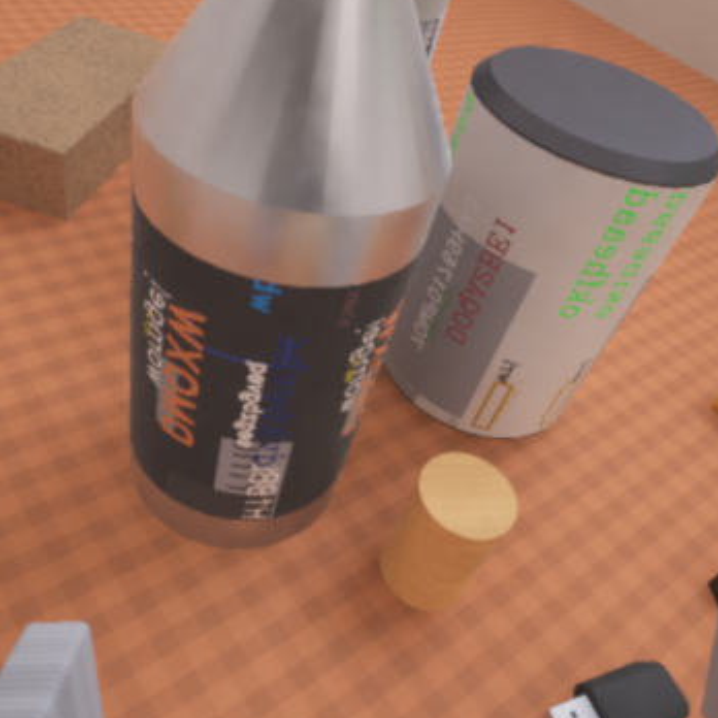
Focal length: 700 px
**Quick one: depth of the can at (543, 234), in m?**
0.187 m

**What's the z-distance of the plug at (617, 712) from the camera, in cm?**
17.6 cm

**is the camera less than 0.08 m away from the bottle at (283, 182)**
No

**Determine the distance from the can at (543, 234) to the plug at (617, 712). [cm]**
12.4 cm

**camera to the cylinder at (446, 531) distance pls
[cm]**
17.0 cm

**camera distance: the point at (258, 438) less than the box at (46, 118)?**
Yes

